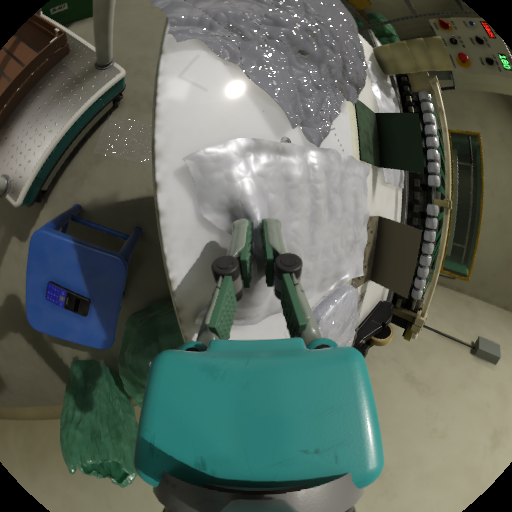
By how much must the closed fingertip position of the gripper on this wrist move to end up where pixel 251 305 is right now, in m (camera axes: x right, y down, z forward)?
(-0.005, 0.048, 0.019)

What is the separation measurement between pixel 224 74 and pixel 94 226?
64.7 centimetres

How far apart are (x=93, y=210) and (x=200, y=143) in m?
0.79

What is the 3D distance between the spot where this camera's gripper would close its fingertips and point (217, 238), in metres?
0.04

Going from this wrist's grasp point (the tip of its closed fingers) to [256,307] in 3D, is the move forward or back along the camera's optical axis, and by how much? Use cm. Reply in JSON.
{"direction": "forward", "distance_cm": 2.3}

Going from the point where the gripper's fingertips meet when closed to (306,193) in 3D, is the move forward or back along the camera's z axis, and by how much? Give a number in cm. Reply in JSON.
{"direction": "forward", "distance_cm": 4.9}

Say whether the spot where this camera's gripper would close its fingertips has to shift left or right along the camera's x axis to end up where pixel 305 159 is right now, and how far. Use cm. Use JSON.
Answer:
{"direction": "right", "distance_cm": 4.9}

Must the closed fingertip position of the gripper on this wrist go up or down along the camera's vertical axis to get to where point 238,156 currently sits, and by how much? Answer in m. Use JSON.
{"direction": "up", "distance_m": 0.068}

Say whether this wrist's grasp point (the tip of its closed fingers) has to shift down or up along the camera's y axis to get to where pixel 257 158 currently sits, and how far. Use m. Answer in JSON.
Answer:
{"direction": "up", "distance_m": 0.072}

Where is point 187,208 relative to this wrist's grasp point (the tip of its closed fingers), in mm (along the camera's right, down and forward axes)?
(-52, -27, 3)

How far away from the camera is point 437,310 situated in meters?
1.44

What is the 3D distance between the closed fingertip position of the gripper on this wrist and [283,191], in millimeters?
64

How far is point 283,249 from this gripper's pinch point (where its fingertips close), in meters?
0.03

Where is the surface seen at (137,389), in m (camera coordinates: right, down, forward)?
(-0.413, 0.465, 0.492)

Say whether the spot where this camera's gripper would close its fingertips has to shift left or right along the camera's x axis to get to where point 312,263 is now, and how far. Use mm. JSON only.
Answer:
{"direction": "right", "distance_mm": 62}

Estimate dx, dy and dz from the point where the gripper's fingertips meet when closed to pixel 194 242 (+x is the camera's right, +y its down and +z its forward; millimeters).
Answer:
(-49, -2, 13)

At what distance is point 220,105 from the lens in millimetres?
128

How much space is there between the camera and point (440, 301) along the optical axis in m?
1.57

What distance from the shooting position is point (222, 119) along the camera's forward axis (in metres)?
0.13

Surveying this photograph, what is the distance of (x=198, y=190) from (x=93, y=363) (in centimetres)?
113.8
